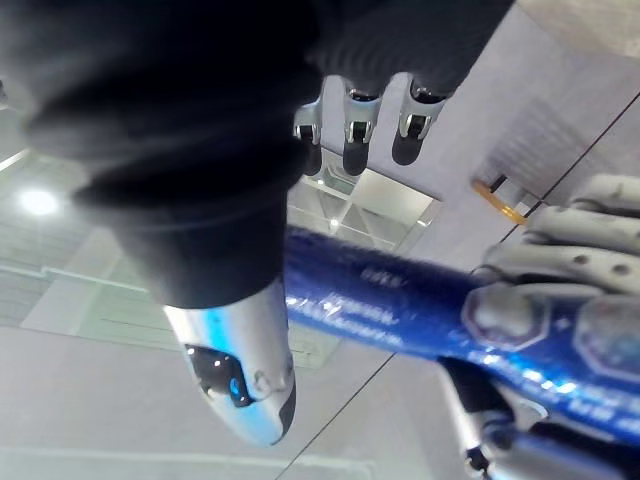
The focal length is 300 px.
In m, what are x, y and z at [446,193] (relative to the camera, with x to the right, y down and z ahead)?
(0.277, -0.118, 0.627)

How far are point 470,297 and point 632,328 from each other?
4.3 cm

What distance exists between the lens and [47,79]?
0.045 metres

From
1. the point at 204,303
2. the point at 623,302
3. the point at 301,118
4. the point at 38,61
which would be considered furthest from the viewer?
the point at 301,118

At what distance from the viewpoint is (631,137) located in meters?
0.615

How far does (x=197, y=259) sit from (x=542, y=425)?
123mm

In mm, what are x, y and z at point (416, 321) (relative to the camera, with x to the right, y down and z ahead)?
(38, 26, 111)

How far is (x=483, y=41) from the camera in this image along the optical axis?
7.2 cm

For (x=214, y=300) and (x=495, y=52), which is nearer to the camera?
(x=214, y=300)

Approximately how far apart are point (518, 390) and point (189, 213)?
4.72 inches

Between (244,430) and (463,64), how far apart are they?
117 mm

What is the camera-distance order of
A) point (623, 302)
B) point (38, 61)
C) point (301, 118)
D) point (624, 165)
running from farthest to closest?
point (624, 165) > point (301, 118) > point (623, 302) > point (38, 61)

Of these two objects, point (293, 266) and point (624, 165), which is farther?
point (624, 165)

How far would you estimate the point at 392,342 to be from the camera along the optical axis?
0.377 feet

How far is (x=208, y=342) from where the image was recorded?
74mm

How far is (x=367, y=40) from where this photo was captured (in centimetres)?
6.1

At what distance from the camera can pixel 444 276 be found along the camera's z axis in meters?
0.115

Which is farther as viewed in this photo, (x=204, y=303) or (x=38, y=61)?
(x=204, y=303)

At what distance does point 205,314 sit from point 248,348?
16 millimetres

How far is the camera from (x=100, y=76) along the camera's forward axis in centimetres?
4.4

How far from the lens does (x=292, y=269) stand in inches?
4.53

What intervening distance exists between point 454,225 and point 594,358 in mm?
642

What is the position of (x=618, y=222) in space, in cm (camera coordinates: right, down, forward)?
(11.2, -1.0, 10.9)
